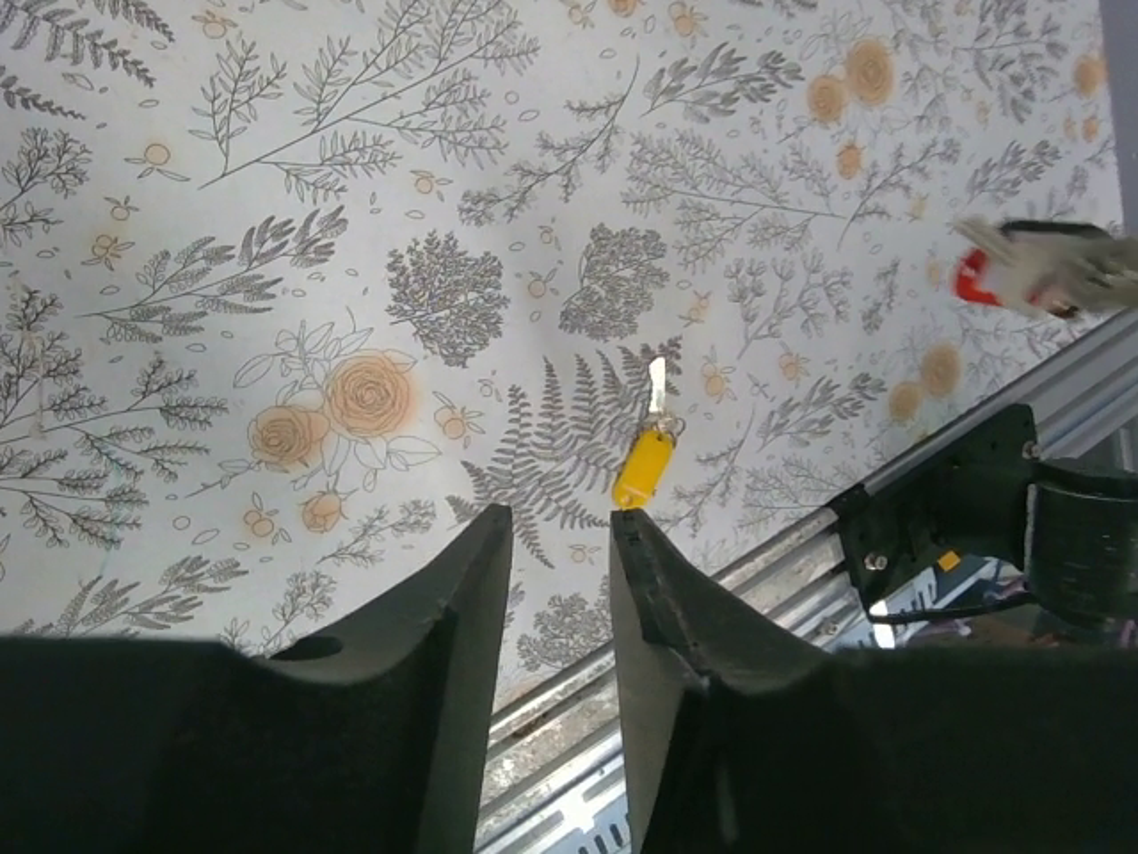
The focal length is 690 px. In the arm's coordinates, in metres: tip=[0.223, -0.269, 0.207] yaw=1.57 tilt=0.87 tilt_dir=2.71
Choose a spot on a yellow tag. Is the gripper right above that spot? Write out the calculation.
Yellow tag: at (646, 463)
Where the gripper would land: (375, 436)
Offset right in the image ≈ 0.144 m
Offset up in the image ≈ -0.021 m
Image right, in the arm's axes = (cos(yaw), sin(yaw)) = (cos(1.57), sin(1.57)) = (0.001, 1.000)
Image up, in the arm's axes = (-sin(yaw), cos(yaw)) = (-1.000, 0.001)
Move = offset right * image right + offset up * image up = 0.144 * (0.001, 1.000) + (-0.021) * (-1.000, 0.001) = (0.021, 0.144) m
Goal = tip + move = (0.223, -0.269) + (0.021, 0.144) = (0.244, -0.125) m
Length of the move = sqrt(0.021^2 + 0.144^2) = 0.146 m
Lined up (within 0.02 m)? 0.146 >= 0.02, so no
